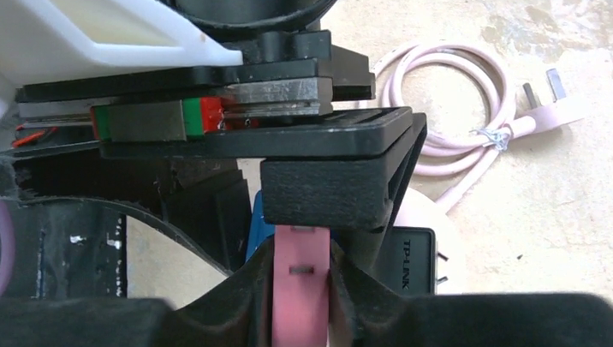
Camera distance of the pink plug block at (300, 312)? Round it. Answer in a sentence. The camera's distance to the pink plug block at (300, 312) comes out to 0.10 m.
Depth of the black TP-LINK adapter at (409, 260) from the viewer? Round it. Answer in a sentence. The z-distance from the camera to the black TP-LINK adapter at (409, 260) is 0.17 m.
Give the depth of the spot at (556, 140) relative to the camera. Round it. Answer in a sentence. The spot at (556, 140) has a depth from the camera of 0.25 m.
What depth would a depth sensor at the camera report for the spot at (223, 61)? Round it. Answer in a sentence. The distance from the camera to the spot at (223, 61) is 0.07 m.
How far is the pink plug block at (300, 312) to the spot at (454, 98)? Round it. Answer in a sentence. From the pink plug block at (300, 312) to the spot at (454, 98) it is 0.22 m.
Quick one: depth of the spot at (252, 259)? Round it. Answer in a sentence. The range from the camera to the spot at (252, 259) is 0.11 m.
